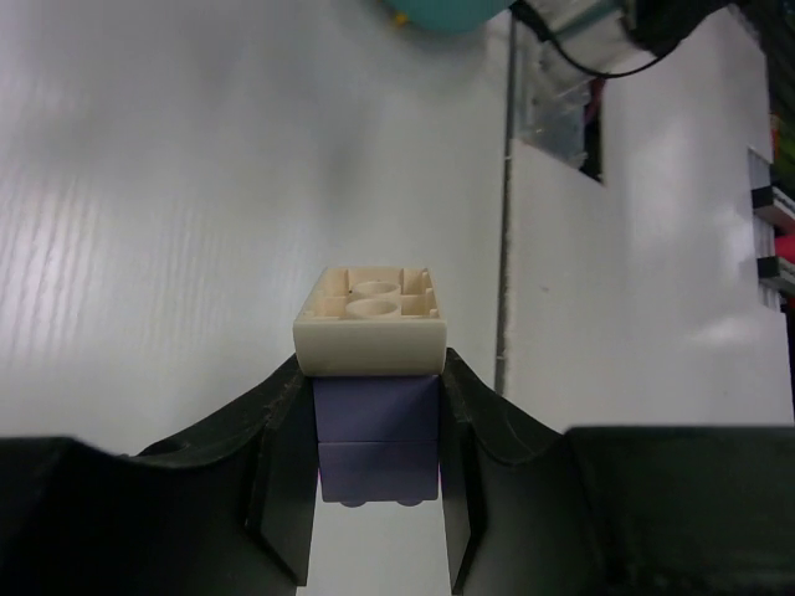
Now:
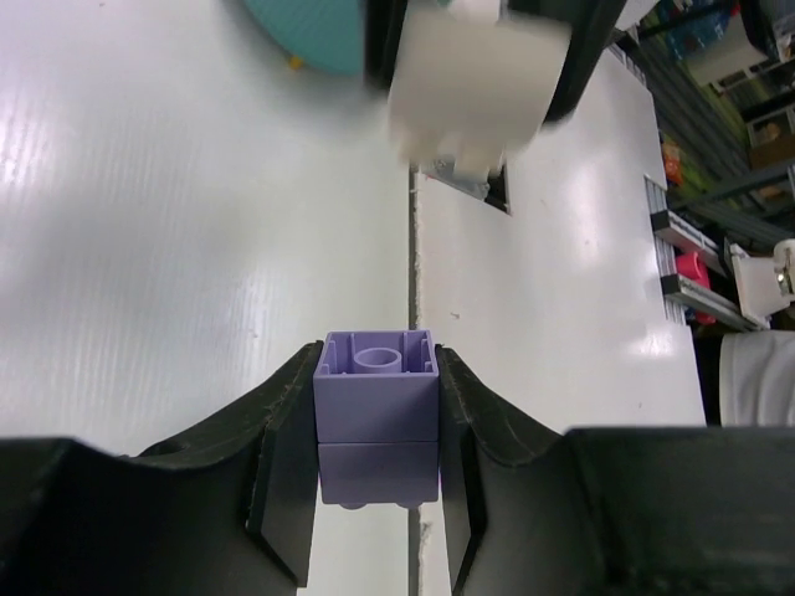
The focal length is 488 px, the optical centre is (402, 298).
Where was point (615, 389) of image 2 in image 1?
[700, 375]
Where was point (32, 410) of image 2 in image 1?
[157, 359]
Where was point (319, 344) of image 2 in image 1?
moved
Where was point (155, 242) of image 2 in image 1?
[264, 202]
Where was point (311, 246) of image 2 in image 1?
[408, 212]
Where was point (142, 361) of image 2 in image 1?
[251, 319]
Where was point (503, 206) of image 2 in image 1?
[597, 177]
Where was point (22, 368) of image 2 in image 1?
[149, 318]
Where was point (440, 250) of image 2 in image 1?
[533, 221]
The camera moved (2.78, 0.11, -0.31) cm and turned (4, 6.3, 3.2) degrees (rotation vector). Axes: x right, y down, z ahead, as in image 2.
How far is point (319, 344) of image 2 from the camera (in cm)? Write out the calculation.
In image 1: it moved, so can't triangulate
Depth by eye: about 15.0 cm
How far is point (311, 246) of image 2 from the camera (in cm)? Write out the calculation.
In image 1: (408, 212)
Lens distortion: small
Corrected for the turn = (408, 212) rotated by (-4, -6.3, -3.2) degrees = (351, 248)
Shift in x = 351 - 311 = 40 px
Pixels from centre = 351 - 402 = -51 px
Depth = (focal length * move right - pixels from centre * move ahead) / shift = (488 * 2.78 - (-51) * (-0.31)) / 40 = (1356.64 - 15.81) / 40 = 1340.83 / 40 = 33.5 cm
